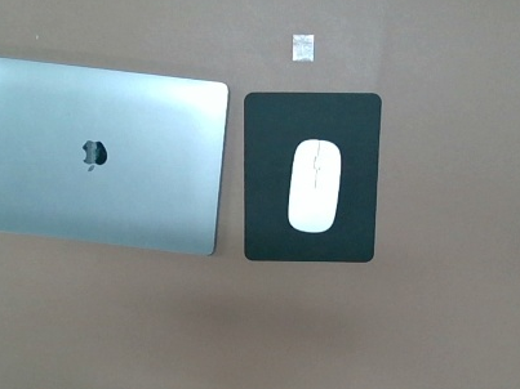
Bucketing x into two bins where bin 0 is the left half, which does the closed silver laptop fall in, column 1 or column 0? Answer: column 0
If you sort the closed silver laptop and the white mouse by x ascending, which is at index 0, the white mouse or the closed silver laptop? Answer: the closed silver laptop
